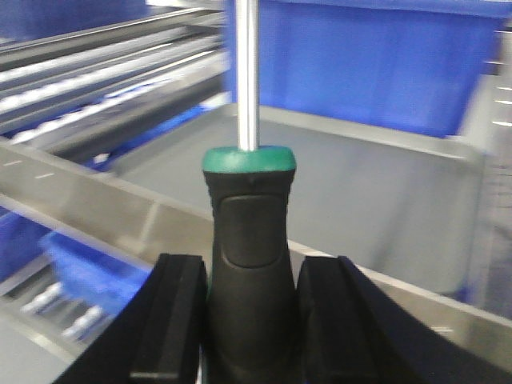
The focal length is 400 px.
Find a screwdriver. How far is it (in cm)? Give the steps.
Position in the image: (253, 314)
Edge pixels: (209, 192), (289, 191)
Size in the image = sqrt((289 - 209)**2 + (192 - 191)**2) = 80 px
Actual size ~ 2.0 cm
Distance = focal length * actual size / size in the image = 400 * 2.0 / 80 = 10.0 cm
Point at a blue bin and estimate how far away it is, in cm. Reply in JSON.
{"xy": [397, 64], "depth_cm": 44.9}
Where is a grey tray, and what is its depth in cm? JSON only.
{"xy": [385, 198], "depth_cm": 38.7}
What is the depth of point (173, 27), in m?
1.210
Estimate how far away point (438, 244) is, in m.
0.329
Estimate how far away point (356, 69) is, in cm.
47.5
